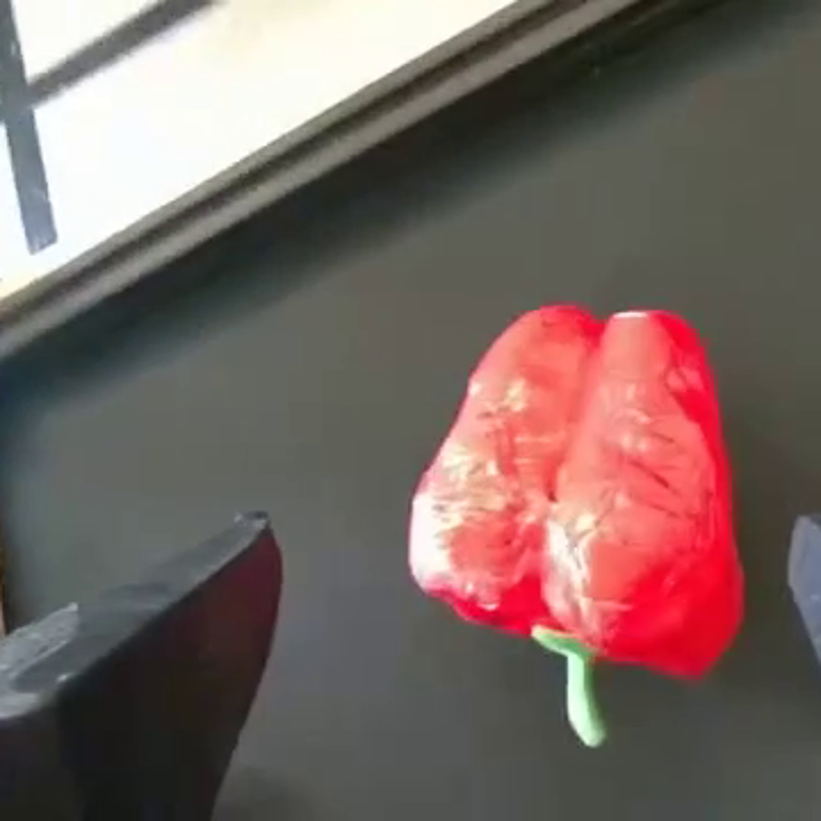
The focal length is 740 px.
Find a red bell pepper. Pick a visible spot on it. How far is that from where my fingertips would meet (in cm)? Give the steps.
Where the fingertips would meet: pixel (542, 547), depth ~ 11.0 cm
Red bell pepper: pixel (571, 550), depth ~ 12.6 cm
Forward = object depth - fingertip depth = 12.6 - 11.0 = 1.6 cm
Right of the fingertips ~ 0.6 cm
Down from the fingertips ~ 0.3 cm
Total distance = sqrt(forward**2 + right**2 + down**2) = sqrt(1.6**2 + 0.6**2 + 0.3**2) = 1.7 cm
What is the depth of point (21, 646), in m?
0.066
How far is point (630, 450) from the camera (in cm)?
13.1
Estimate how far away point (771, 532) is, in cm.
17.6
